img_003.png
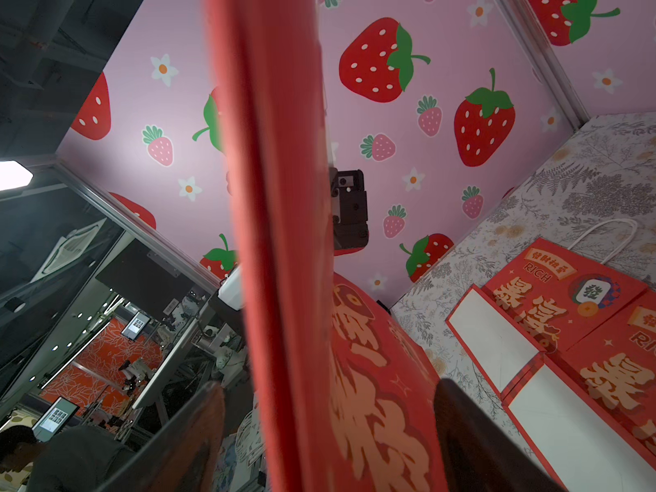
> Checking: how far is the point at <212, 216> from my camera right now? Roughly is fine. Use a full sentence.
Along the camera's viewing axis, the point at <212, 216> is 773 millimetres out.
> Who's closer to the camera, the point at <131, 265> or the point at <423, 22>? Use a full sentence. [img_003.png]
Between the point at <131, 265> and the point at <423, 22>, the one that comes first in depth is the point at <423, 22>.
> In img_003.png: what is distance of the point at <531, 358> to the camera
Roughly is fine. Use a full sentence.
The distance from the camera to the point at <531, 358> comes out to 451 millimetres.
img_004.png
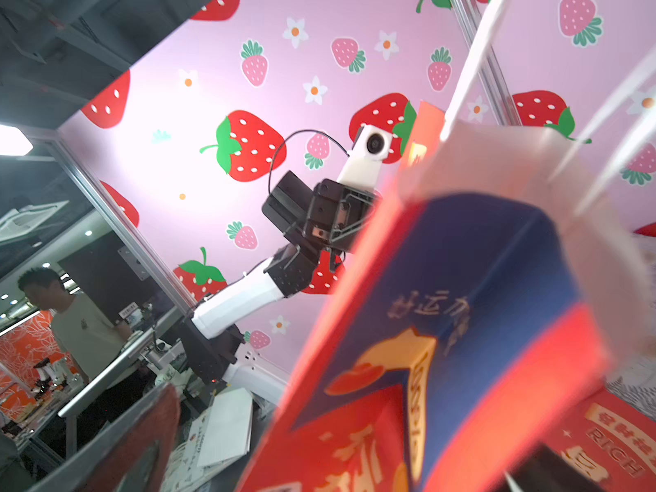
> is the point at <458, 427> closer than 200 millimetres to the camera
Yes.
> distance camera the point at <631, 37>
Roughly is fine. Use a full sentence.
Seen from the camera, the point at <631, 37> lies at a depth of 492 millimetres.
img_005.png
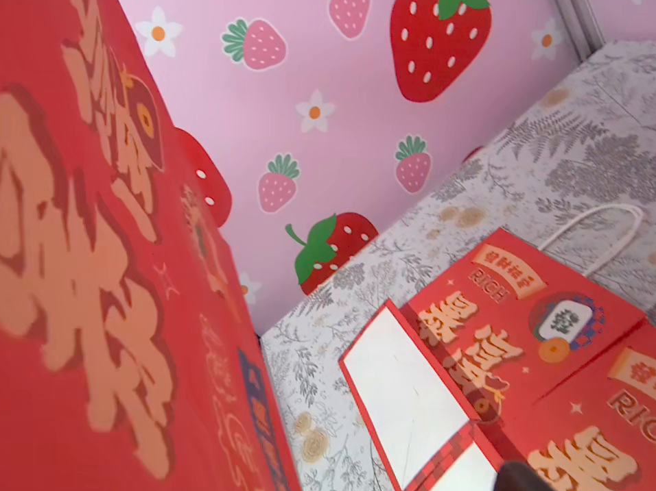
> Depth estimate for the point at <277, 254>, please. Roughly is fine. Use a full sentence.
The distance from the camera to the point at <277, 254> is 807 millimetres.
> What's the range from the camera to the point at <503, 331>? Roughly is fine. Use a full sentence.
The depth of the point at <503, 331> is 516 millimetres.
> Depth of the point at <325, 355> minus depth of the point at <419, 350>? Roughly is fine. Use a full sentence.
From the viewpoint, the point at <325, 355> is farther than the point at <419, 350> by approximately 121 millimetres.
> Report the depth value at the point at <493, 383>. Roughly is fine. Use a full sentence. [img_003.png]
The distance between the lens and the point at <493, 383> is 490 millimetres.
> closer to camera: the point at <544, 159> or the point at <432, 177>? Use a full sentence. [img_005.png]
Of the point at <544, 159> and the point at <432, 177>, the lower depth value goes to the point at <544, 159>.
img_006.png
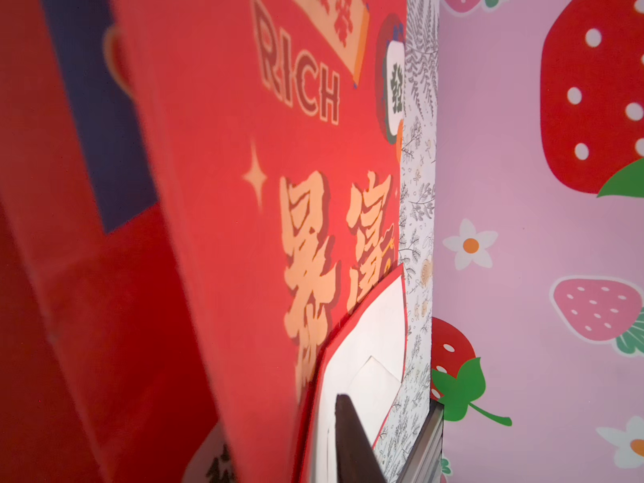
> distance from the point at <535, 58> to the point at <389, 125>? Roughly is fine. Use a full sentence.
A string stretched from the point at <535, 58> to the point at <389, 125> would measure 216 millimetres.
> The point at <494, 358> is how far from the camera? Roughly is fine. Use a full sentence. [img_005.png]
In camera coordinates, the point at <494, 358> has a depth of 502 millimetres.
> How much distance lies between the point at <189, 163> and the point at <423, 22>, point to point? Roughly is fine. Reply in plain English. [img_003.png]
Straight-line distance, the point at <189, 163> to the point at <423, 22>: 668 millimetres.
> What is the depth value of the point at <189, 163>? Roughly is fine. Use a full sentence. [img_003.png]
Relative to the camera, the point at <189, 163> sits at a depth of 721 millimetres.
